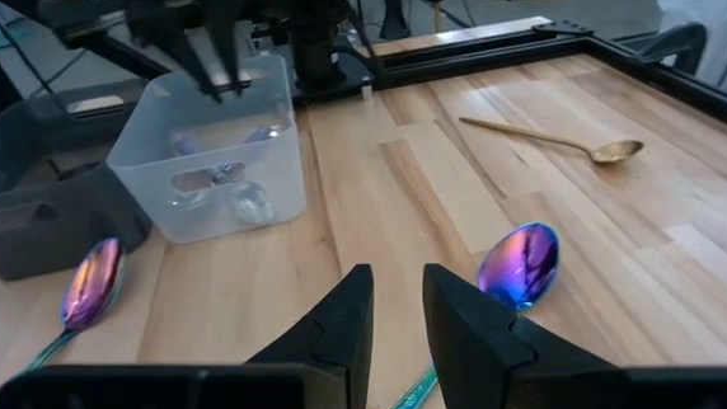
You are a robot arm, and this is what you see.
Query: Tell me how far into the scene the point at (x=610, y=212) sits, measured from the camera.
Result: 32.0 cm
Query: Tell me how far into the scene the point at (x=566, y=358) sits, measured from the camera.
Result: 6.0 cm
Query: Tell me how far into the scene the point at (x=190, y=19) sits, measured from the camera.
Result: 32.4 cm
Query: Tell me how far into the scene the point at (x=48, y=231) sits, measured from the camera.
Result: 30.6 cm
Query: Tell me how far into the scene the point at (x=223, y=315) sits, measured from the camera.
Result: 28.1 cm
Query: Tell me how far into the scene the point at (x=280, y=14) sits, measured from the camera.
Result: 44.8 cm
